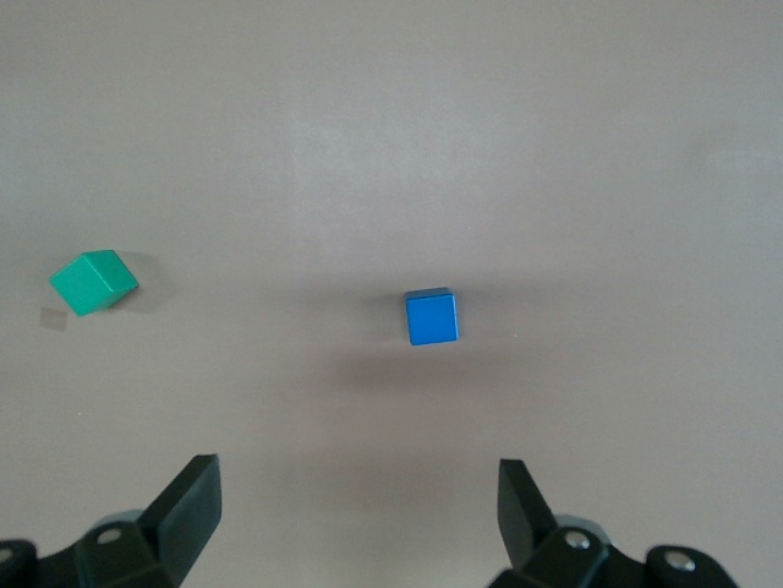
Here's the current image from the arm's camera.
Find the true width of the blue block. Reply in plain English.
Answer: About 2.0 inches across.
